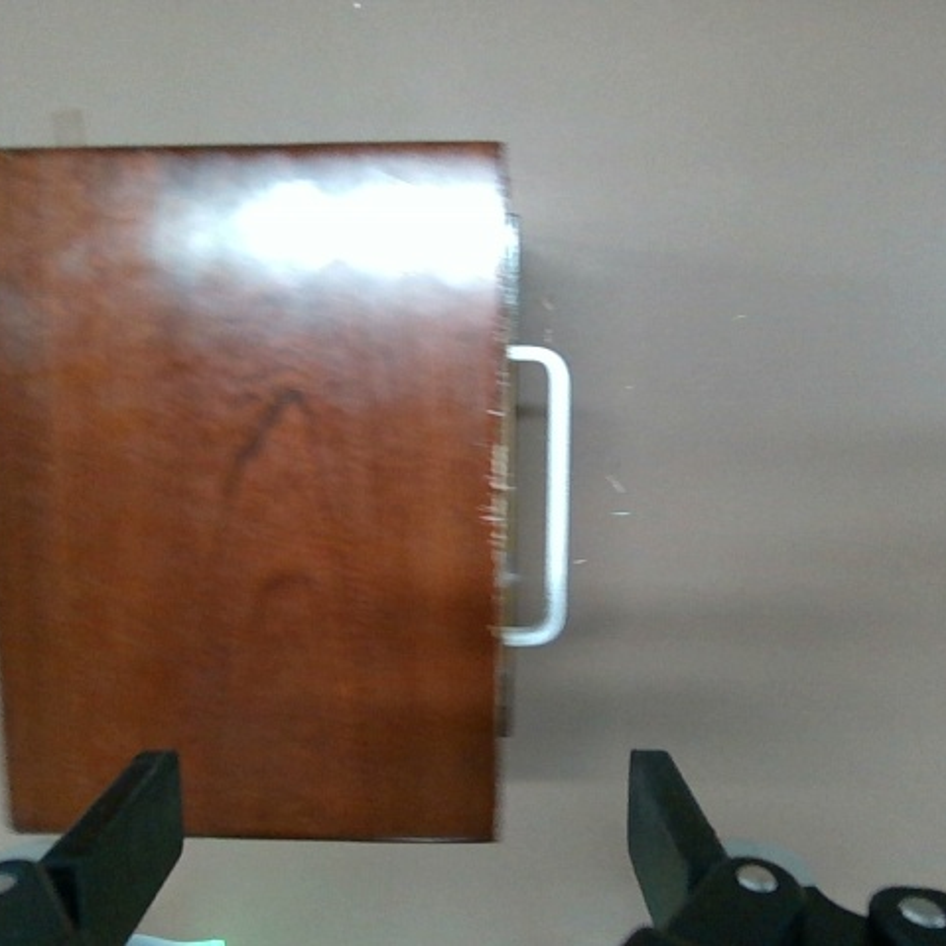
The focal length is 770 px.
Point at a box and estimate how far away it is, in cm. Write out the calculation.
Pixel: (241, 495)
Edge pixels: (263, 146), (270, 838)
Size in pixels = √((270 - 263)² + (838 - 146)²) = 692 px
True size ≈ 34.1 cm
Distance from the camera = focal length · true size / size in pixels = 770 · 34.1 / 692 = 37.9 cm
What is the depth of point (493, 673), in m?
0.376
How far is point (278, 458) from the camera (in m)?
0.367
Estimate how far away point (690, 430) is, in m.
0.564
